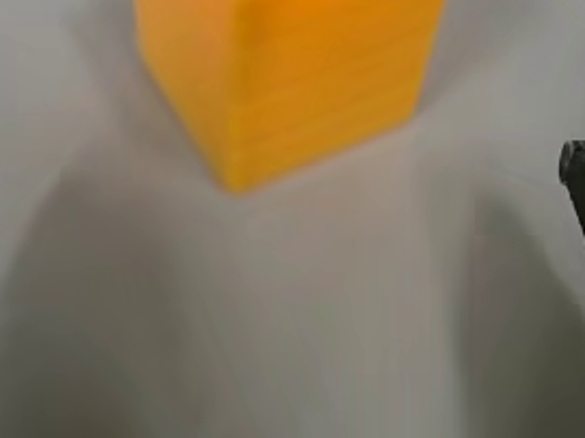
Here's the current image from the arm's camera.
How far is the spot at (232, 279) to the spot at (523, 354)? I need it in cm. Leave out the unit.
3.8
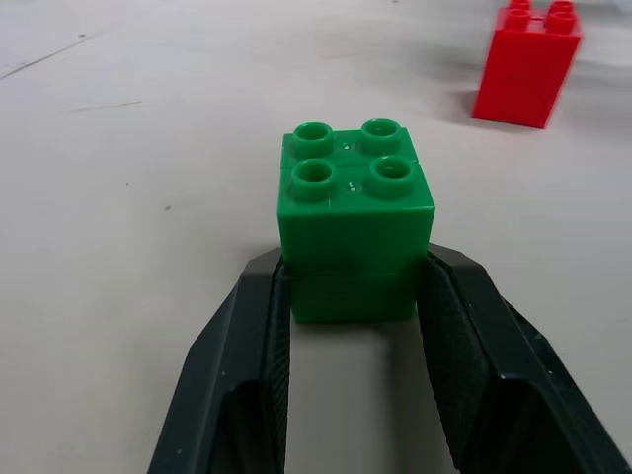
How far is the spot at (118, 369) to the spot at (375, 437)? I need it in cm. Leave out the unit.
6.3
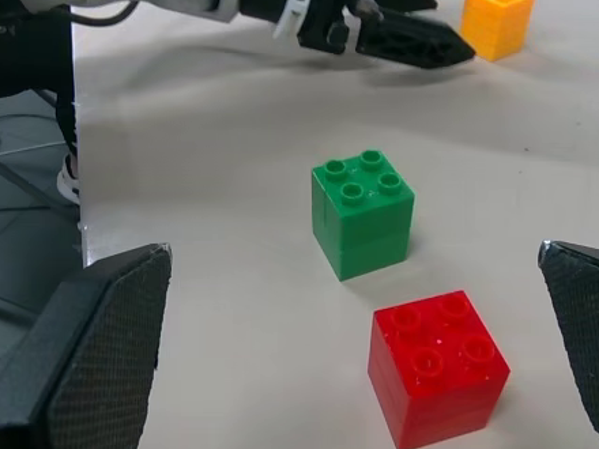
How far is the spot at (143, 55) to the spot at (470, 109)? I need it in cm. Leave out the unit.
21.6
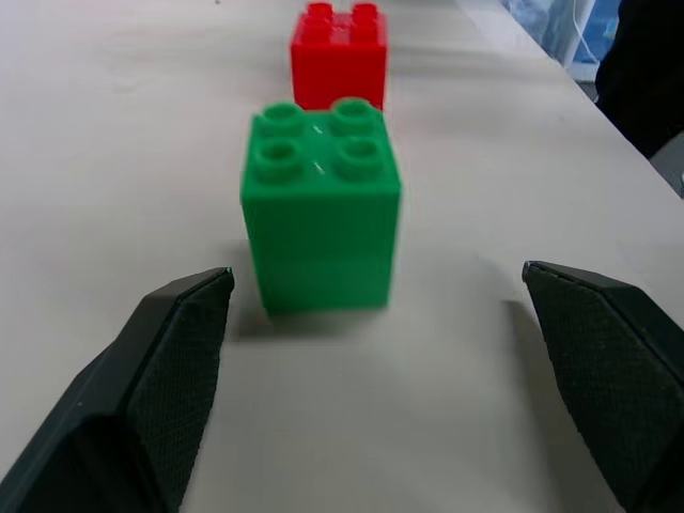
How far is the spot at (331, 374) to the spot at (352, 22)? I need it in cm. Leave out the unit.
11.4
